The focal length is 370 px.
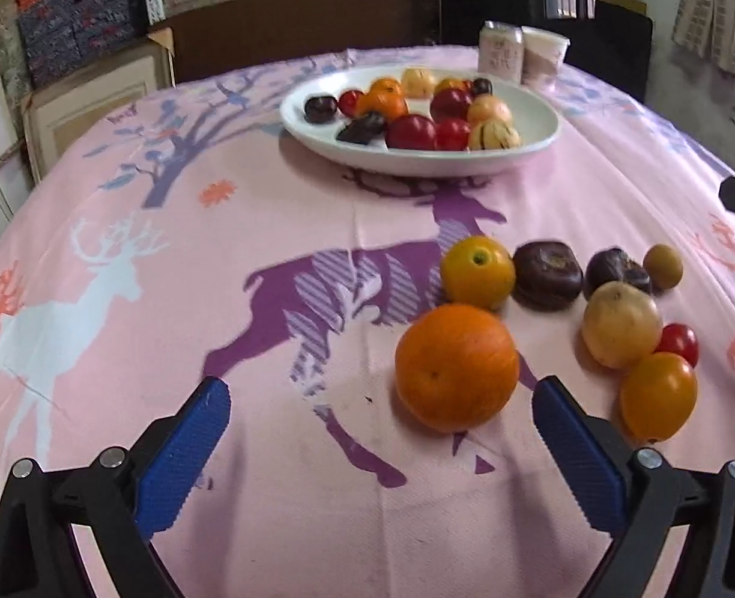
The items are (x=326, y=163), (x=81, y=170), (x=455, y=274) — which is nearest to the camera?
(x=455, y=274)

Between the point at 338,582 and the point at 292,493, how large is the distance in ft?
0.128

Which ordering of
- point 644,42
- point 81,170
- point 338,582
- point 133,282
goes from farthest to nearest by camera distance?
point 644,42, point 81,170, point 133,282, point 338,582

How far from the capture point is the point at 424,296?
7.40 inches

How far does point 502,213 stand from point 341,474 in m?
0.189

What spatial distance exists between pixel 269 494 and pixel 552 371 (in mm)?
133

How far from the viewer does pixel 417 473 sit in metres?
0.129

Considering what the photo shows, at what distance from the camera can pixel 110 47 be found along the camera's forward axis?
828mm

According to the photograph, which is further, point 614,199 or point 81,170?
point 81,170

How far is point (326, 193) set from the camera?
25.3cm

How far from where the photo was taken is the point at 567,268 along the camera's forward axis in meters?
0.172

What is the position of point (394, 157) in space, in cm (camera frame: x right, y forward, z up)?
(1.7, 22.1, 8.9)

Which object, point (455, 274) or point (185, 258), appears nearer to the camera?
point (455, 274)

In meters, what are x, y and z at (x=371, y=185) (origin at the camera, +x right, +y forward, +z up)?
(0.003, 0.256, 0.081)

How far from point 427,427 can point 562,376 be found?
68mm

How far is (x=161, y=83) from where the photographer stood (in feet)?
2.880

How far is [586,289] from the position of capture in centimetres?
17.9

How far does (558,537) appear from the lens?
10.3 centimetres

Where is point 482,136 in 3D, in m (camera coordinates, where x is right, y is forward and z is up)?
(0.081, 0.233, 0.113)

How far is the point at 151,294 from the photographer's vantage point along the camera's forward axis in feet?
0.640

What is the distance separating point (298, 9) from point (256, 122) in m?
0.884

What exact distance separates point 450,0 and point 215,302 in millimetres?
1173
